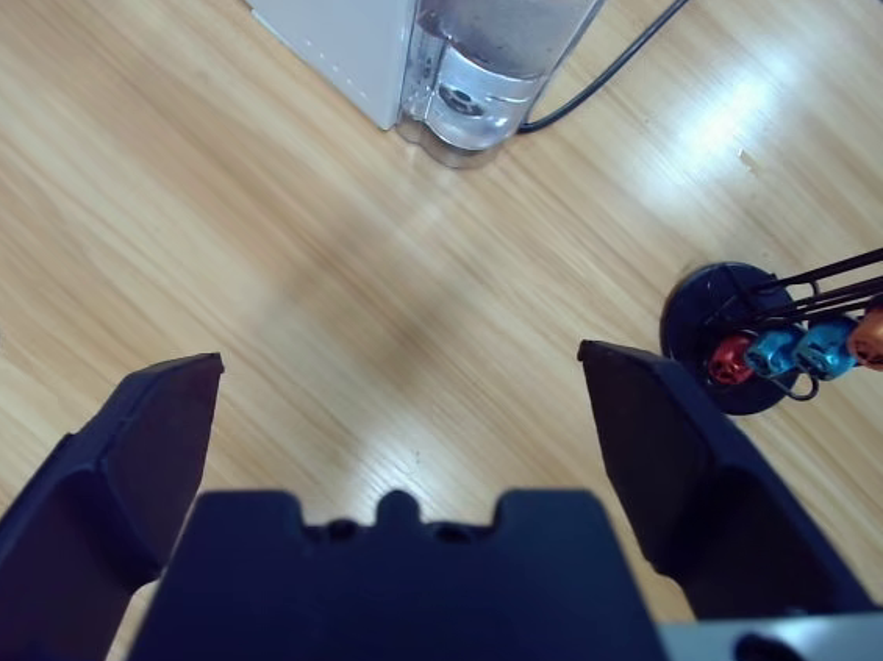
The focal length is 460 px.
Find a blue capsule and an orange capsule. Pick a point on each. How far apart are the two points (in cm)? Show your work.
Blue capsule: pixel (822, 355), depth ≈ 23.6 cm
Orange capsule: pixel (860, 347), depth ≈ 21.6 cm
Gap in the image plane ≈ 0.3 cm
Depth gap = 23.6 - 21.6 = 2.0 cm
Distance = √(gap in the image plane² + depth gap²) = √(0.3² + 2.0²) = 2.0 cm
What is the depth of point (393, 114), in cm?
30.2
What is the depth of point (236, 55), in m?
0.32
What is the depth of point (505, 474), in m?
0.32
